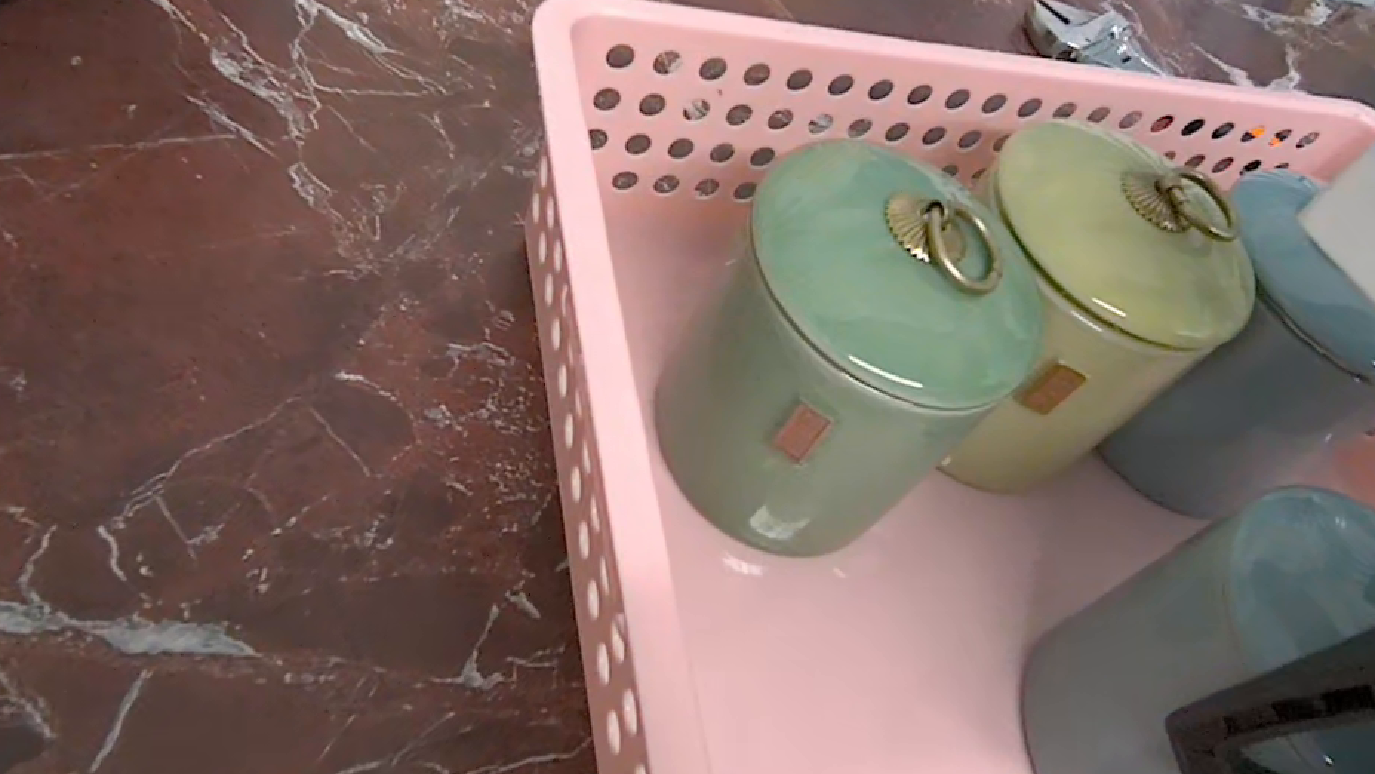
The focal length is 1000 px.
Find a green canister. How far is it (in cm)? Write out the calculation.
Location: (866, 343)
Opposite edges: (720, 294), (972, 426)
Apparent size = √((972 - 720)² + (426 - 294)²) = 284 px
Real size ≈ 6.7 cm
Distance from the camera = focal length · real size / apparent size = 1000 · 6.7 / 284 = 23.6 cm
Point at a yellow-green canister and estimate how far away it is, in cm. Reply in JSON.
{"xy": [1122, 226], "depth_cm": 27.3}
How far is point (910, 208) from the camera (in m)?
0.248
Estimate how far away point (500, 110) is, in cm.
36.5
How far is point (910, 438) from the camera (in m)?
0.242
